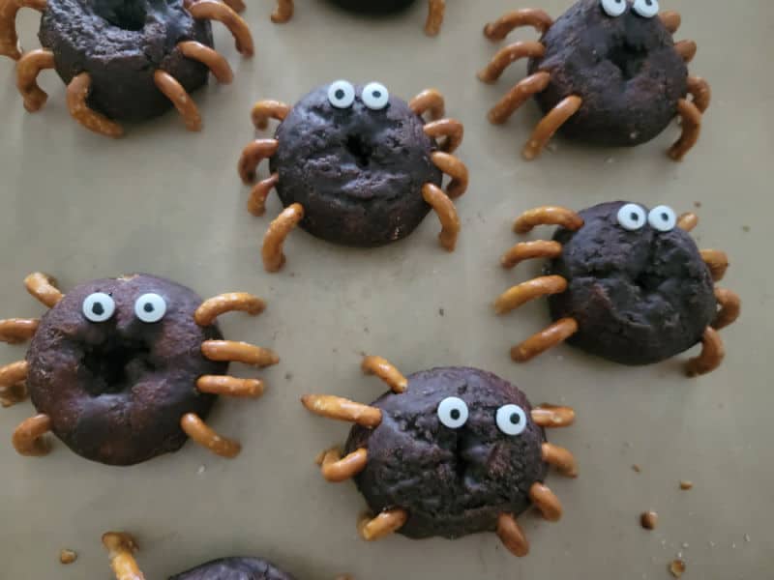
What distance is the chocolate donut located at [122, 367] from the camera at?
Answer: Approximately 33.3 centimeters.
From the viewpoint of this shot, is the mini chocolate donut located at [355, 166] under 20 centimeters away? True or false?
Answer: false
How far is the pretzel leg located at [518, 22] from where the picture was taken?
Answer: 38.1 centimeters, roughly.
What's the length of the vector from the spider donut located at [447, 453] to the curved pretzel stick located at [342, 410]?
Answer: Best guess: 3.5 centimeters.
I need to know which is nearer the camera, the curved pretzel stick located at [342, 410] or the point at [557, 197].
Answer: The curved pretzel stick located at [342, 410] is in front.
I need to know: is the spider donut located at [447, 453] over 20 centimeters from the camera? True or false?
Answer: true
